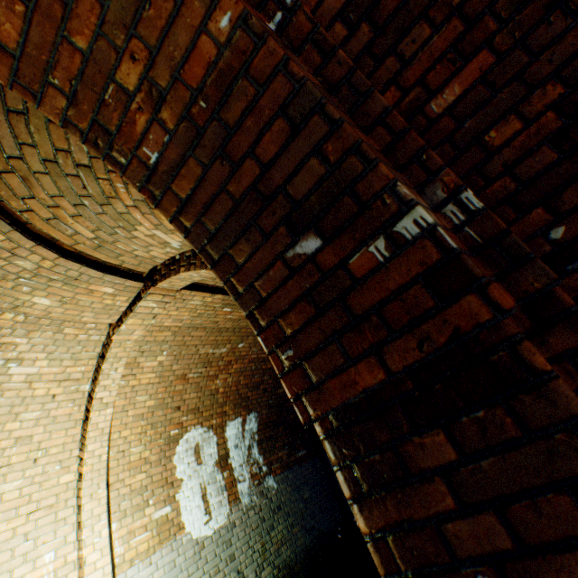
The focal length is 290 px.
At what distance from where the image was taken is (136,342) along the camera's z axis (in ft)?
13.4

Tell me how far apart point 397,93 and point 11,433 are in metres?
4.82

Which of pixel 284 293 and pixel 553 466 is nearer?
pixel 553 466

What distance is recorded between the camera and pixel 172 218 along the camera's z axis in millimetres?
1137

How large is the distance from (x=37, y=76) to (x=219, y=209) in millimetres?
722

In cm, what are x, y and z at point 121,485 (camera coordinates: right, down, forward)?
(-235, 275, 405)

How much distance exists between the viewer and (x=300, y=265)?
3.22ft

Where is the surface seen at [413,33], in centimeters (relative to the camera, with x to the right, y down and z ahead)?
(54, -111, 126)

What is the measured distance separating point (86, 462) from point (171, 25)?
15.2 ft

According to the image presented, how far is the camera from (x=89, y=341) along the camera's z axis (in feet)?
11.8

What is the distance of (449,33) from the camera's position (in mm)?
1220

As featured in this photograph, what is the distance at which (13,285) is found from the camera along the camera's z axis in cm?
250

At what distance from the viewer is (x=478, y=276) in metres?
0.71

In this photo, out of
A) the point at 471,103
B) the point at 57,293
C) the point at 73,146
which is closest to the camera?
the point at 471,103

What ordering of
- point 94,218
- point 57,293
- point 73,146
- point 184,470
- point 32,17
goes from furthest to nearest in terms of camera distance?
point 184,470 > point 57,293 > point 94,218 > point 73,146 > point 32,17

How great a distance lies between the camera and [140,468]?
14.1ft

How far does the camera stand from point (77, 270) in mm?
2646

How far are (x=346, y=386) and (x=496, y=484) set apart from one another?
0.41m

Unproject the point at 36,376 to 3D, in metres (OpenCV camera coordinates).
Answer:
(-2.91, 1.01, 3.33)

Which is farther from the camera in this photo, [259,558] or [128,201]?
[259,558]

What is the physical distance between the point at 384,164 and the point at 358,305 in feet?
1.39

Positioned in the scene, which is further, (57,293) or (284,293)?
(57,293)

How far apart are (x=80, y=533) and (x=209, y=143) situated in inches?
187
